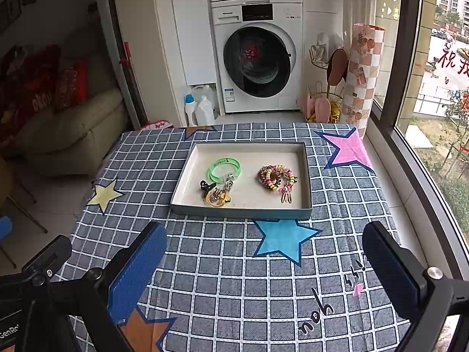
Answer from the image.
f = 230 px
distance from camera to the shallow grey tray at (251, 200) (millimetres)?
494 mm

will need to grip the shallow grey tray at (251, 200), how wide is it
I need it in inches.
12 in

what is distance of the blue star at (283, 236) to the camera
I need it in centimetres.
43 cm

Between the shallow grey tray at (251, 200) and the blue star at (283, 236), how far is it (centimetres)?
11 cm

